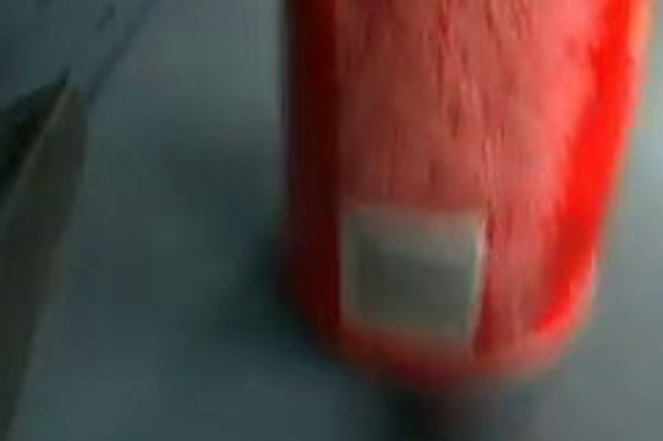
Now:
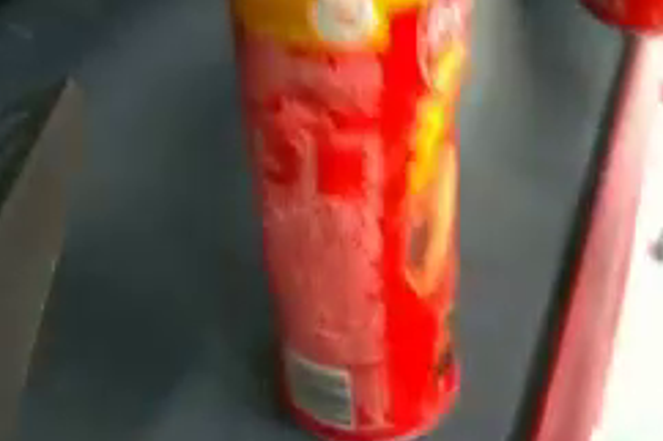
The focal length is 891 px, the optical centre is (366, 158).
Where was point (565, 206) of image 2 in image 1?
out of view
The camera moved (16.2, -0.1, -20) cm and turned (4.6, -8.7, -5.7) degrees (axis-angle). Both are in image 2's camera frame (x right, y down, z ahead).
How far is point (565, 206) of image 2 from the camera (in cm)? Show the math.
Match in image 1: out of view, so can't triangulate
Depth ≈ 41.2 cm
